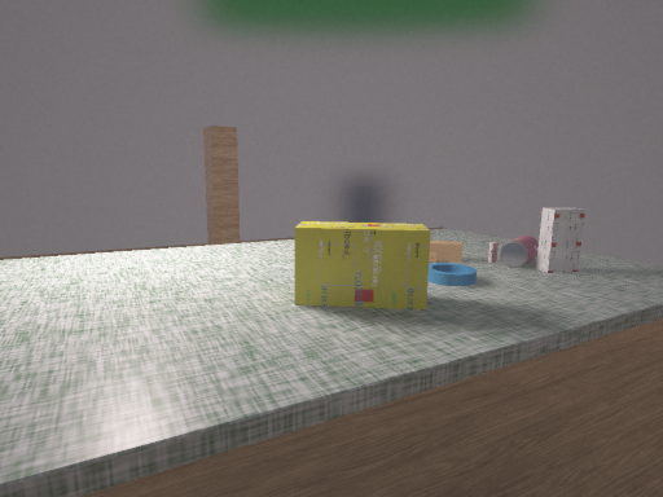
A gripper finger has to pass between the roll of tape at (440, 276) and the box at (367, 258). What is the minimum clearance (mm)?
91 mm
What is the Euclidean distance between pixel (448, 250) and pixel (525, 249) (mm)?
178 mm
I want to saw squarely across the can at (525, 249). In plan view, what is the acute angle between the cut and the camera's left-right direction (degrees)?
39 degrees
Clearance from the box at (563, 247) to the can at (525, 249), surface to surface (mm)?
15 mm
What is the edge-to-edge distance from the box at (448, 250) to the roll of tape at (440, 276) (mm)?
134 mm
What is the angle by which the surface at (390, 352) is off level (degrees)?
0 degrees
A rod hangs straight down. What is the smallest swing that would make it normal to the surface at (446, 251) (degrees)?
90 degrees
